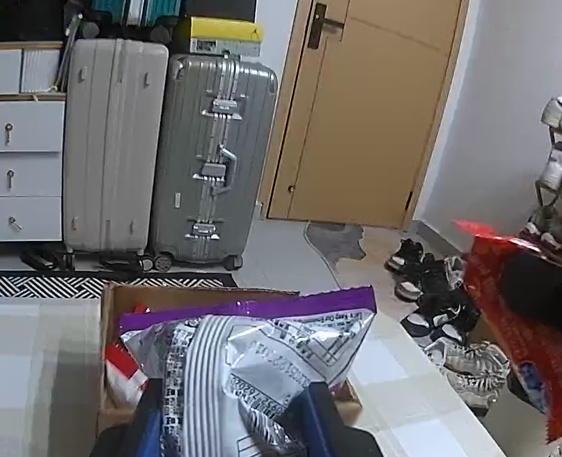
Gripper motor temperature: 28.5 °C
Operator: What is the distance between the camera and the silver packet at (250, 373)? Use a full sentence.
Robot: The distance from the camera to the silver packet at (250, 373) is 0.13 m.
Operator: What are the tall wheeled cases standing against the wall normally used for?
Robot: Carrying belongings when travelling
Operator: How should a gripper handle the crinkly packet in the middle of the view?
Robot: Grip it gently but securely so that it doesn't burst or crush what's inside.
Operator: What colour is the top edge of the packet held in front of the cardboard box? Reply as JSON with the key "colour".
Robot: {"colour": "purple"}
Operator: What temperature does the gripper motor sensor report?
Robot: The gripper motor sensor reports 28.5 °C.
